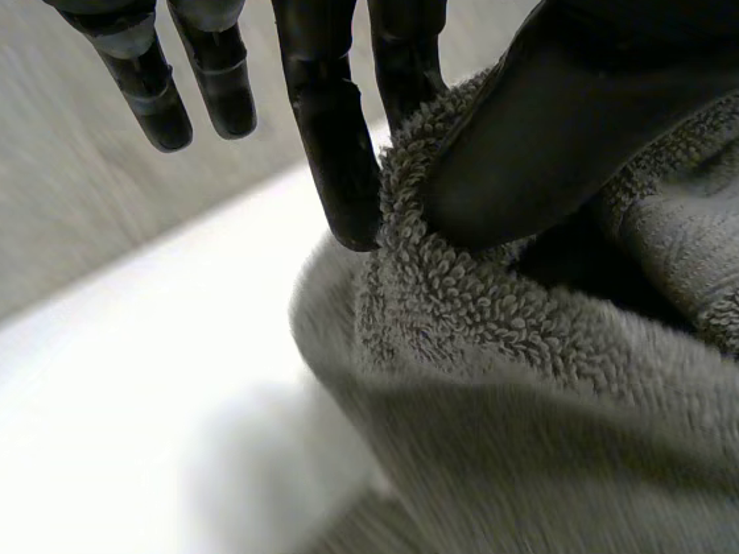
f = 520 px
So how far is point (251, 42) from point (108, 226)? (Unit: cm) Roughly is fine. Number only.
Answer: 29
What distance is there between point (205, 178) and point (248, 253)? (Unit: cm) Roughly is fine. Number only.
Answer: 21
Guess how far point (251, 42) is from the lens. (Unit: cm) Roughly is fine. Number only.
Answer: 68
How far does point (122, 243) sit from point (17, 331)? (Unit: cm) Roughly is fine. Number only.
Answer: 15
What's the depth of point (122, 243) in this frame? (Unit: cm) Roughly is fine. Number only.
Answer: 63
Estimate the camera's range to point (205, 178). (Unit: cm) Roughly is fine. Number only.
Answer: 67
